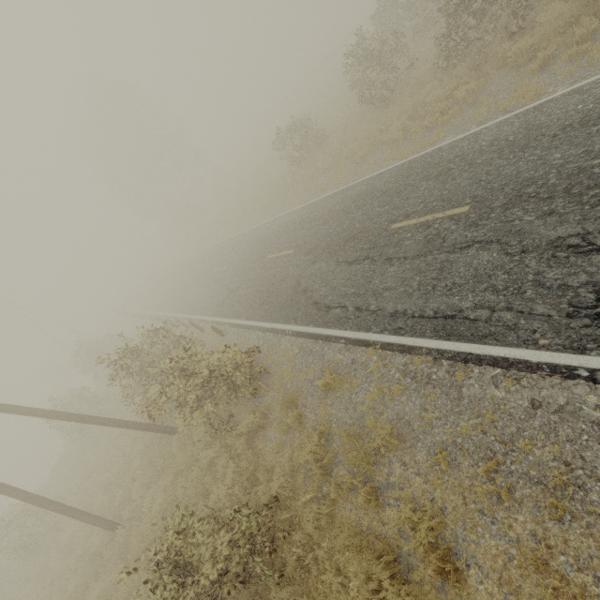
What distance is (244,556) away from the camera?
16.7 feet

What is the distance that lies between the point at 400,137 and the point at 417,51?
9.94 meters

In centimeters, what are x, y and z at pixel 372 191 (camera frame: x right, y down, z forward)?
(274, -408, 1131)

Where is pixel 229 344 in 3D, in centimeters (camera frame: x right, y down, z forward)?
(-302, 190, 1281)

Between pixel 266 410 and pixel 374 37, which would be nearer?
pixel 266 410

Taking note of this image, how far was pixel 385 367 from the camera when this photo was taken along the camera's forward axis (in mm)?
6586

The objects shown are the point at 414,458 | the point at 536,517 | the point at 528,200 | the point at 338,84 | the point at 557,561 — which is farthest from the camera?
the point at 338,84

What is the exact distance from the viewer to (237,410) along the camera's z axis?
9.77 meters

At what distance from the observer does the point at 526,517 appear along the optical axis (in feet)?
12.7

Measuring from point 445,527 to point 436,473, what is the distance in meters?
0.69

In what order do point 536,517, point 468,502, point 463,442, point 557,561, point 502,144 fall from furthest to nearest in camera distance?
1. point 502,144
2. point 463,442
3. point 468,502
4. point 536,517
5. point 557,561

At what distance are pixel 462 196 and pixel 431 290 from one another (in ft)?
9.43

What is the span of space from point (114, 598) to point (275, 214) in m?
17.9

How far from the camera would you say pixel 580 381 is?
4.21 meters

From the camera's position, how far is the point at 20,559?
14.9 meters

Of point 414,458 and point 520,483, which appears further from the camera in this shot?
point 414,458

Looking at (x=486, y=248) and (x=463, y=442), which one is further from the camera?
(x=486, y=248)

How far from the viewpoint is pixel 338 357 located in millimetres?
7871

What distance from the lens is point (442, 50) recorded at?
12.1 metres

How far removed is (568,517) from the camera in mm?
3619
